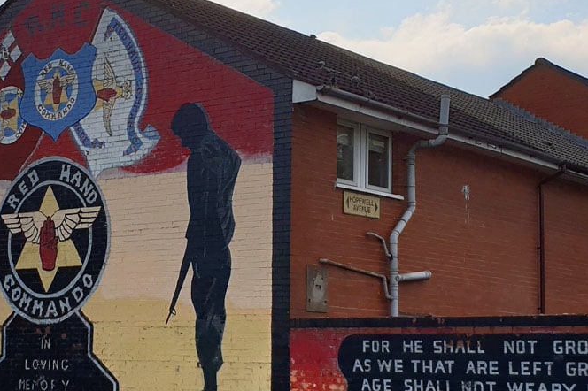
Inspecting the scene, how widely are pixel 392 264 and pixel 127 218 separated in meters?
3.89

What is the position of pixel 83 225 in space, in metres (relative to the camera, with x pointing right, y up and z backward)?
(-3.14, -0.44, -16.56)

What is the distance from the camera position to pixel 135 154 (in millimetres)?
16159

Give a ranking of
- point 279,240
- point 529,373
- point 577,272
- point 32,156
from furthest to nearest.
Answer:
point 577,272 → point 32,156 → point 279,240 → point 529,373

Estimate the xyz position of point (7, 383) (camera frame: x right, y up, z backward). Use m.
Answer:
(-4.43, -2.91, -17.10)

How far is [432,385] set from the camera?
12892 mm

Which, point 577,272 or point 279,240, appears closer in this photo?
point 279,240

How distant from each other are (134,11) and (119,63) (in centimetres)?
81

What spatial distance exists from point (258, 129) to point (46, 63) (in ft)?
14.9

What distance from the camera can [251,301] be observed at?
14509 mm

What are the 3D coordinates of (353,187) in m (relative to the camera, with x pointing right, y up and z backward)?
(0.84, 0.11, -15.59)

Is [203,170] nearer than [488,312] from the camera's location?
Yes

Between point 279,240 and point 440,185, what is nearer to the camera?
point 279,240

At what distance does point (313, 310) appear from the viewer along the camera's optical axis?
14560 mm

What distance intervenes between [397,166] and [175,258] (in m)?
3.68

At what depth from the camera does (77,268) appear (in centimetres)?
1654

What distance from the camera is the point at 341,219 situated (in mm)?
15338

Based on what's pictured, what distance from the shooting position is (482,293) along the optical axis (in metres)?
18.2

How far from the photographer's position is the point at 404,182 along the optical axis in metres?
16.6

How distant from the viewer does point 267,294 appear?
1437 centimetres

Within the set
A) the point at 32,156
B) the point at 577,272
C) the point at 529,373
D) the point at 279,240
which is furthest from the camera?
the point at 577,272

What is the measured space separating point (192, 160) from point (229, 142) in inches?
26.6

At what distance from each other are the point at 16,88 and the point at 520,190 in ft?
28.8
